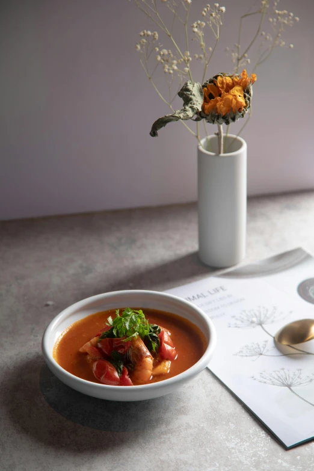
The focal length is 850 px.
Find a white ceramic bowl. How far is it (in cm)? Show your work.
Position in the image: (118, 303)
Endpoints: (43, 349), (215, 334)
Span in the image = sqrt((215 - 43)**2 + (349 - 334)**2) = 173 px
Physical span ~ 19.5 cm
Depth = focal length * physical span / span in the image = 850 * 19.5 / 173 = 95.8 cm
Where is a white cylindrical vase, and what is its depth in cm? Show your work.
Position in the image: (221, 201)
Endpoints: (221, 267), (225, 137)
Span in the image = sqrt((225 - 221)**2 + (267 - 137)**2) = 130 px
Physical span ~ 17.5 cm
Depth = focal length * physical span / span in the image = 850 * 17.5 / 130 = 114.4 cm
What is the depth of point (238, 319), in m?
1.043
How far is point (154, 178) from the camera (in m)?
1.357
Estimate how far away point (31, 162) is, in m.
1.308
